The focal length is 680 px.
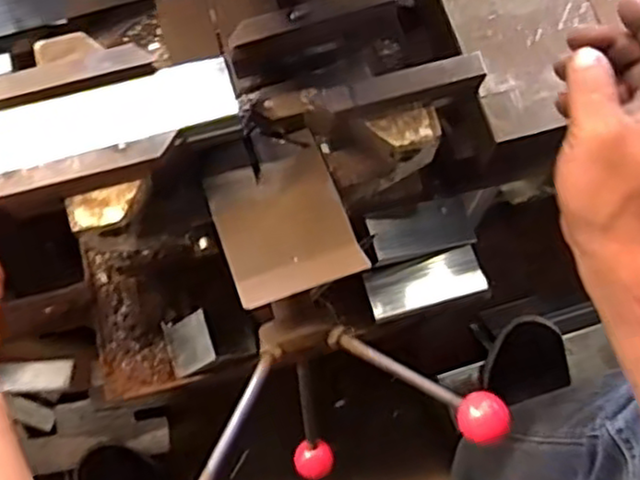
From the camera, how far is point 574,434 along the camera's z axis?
0.596 metres

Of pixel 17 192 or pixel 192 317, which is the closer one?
pixel 17 192

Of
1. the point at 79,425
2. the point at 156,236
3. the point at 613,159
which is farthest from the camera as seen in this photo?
the point at 79,425

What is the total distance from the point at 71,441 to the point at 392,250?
1.748ft

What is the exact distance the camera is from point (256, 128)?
0.556 meters

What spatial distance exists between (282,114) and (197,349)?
0.235 meters

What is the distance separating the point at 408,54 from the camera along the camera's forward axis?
73.3 cm

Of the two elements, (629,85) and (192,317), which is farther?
(192,317)

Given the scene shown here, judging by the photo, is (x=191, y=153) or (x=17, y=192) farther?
(x=191, y=153)

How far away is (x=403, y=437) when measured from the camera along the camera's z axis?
922 millimetres

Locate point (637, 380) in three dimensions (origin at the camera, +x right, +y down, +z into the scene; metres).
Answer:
(0.187, 0.083, 0.403)

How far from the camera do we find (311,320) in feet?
1.728

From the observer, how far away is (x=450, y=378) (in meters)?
0.893

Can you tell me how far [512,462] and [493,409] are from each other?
0.282 m

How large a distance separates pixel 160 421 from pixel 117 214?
51.5cm

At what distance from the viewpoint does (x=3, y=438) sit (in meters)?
0.418

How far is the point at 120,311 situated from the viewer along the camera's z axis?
66.7 cm

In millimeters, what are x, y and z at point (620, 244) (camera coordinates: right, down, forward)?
(168, 2, 383)

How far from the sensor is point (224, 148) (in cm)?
54.0

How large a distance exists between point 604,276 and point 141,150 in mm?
312

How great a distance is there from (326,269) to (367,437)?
50.1 cm

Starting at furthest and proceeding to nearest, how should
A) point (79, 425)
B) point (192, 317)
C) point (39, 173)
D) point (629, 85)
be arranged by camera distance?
point (79, 425) → point (192, 317) → point (39, 173) → point (629, 85)

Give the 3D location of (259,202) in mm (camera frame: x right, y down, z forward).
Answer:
(-46, -29, 522)
